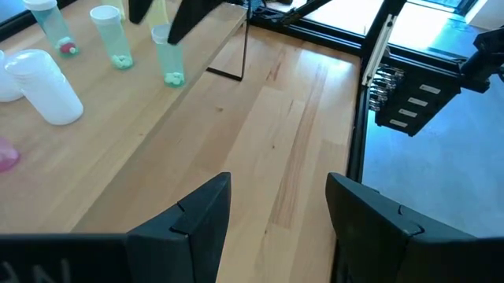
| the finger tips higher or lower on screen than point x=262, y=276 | Higher |
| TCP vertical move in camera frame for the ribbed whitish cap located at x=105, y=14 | Up |
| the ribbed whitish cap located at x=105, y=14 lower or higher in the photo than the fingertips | Higher |
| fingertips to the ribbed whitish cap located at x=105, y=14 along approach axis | 0.180 m |
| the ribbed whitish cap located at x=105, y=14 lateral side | Left |
